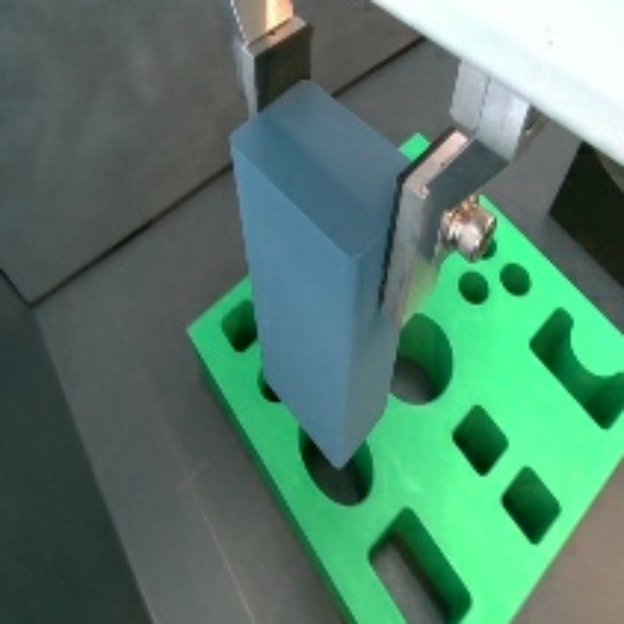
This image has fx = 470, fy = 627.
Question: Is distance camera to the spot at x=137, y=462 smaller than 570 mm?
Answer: Yes.

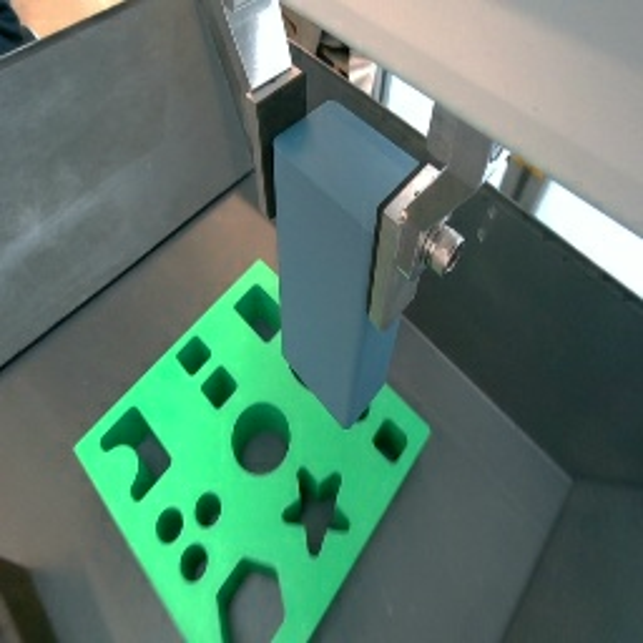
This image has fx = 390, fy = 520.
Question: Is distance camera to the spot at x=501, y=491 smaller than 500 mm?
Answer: Yes.

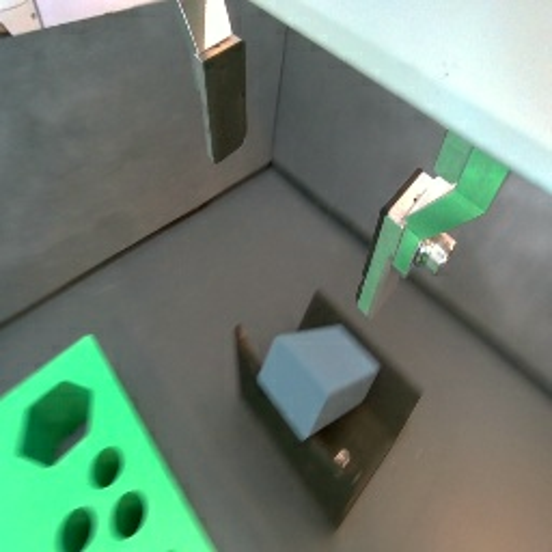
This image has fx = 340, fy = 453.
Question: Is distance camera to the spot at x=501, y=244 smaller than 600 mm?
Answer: Yes.

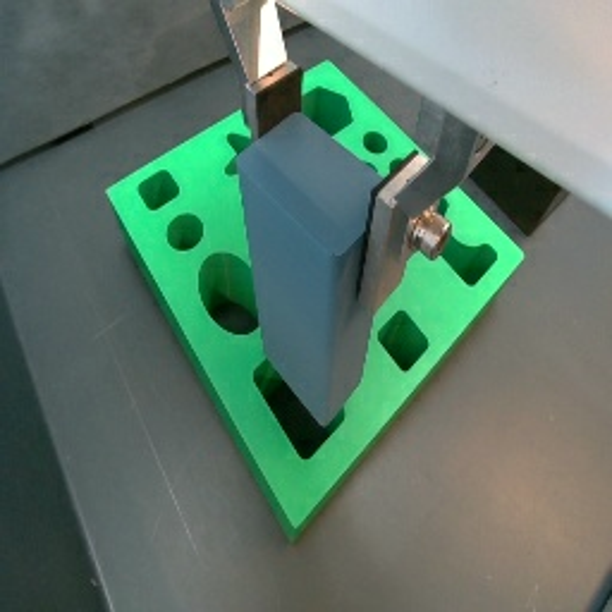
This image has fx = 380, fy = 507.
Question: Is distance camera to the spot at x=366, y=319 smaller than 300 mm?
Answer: Yes.

